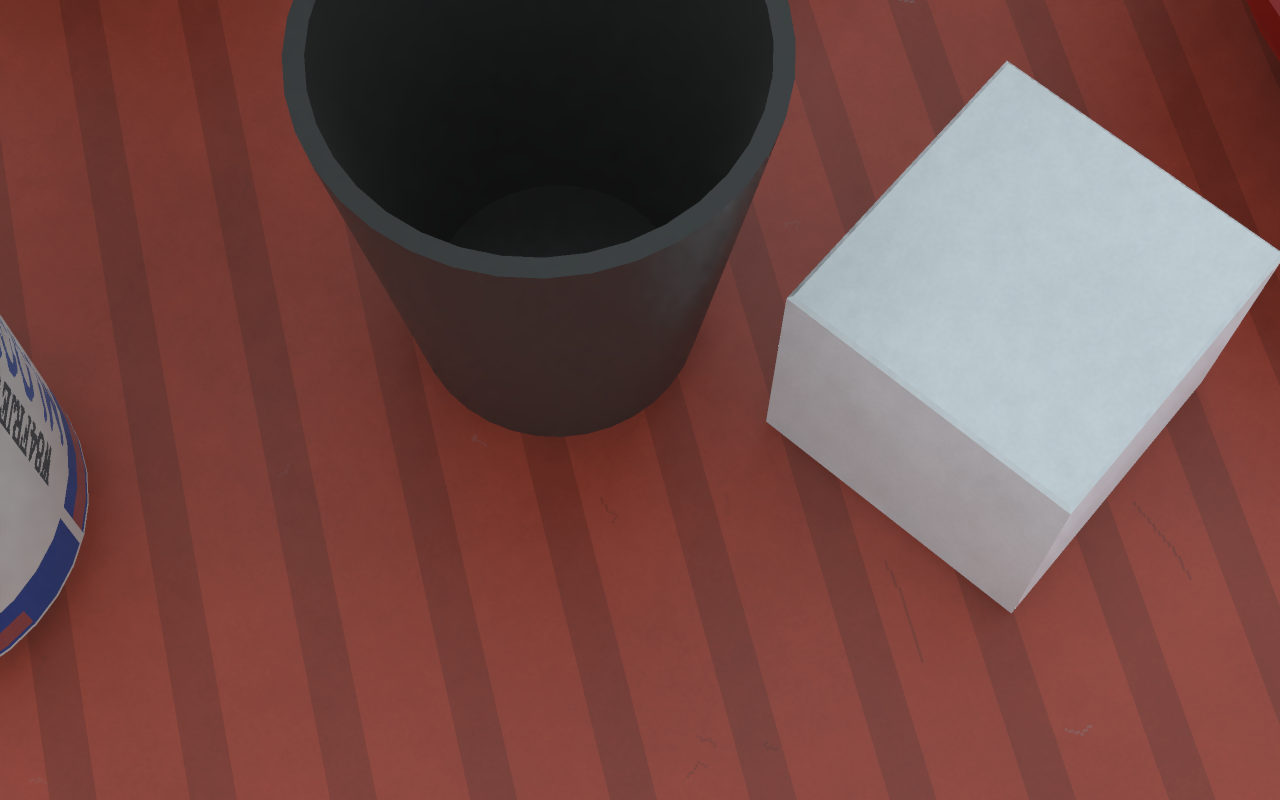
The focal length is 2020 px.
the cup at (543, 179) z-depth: 0.349 metres
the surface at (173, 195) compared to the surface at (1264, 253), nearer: the surface at (1264, 253)
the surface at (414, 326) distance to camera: 0.306 metres
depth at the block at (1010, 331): 0.291 metres
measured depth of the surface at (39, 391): 0.304 metres
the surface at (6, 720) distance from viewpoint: 0.318 metres
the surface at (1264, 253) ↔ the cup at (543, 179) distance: 0.121 metres
